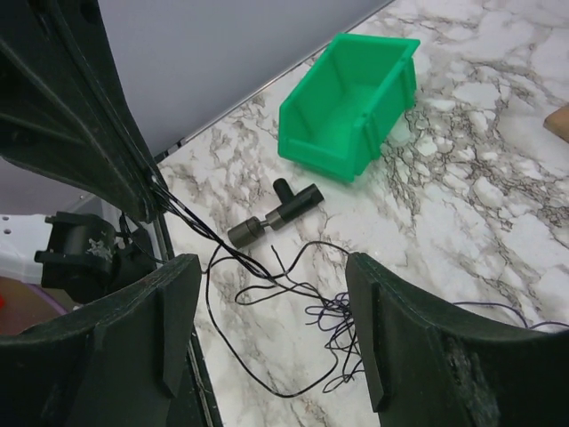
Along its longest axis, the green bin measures 18.8 centimetres.
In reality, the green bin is 12.9 centimetres wide.
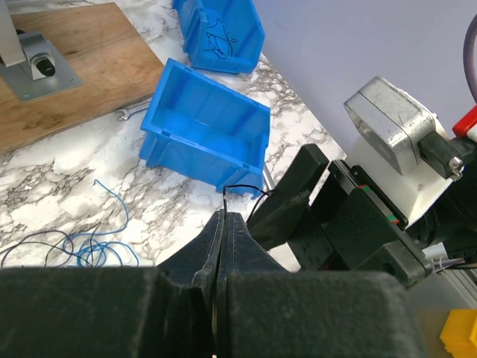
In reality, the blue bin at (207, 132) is 17.3 centimetres wide.
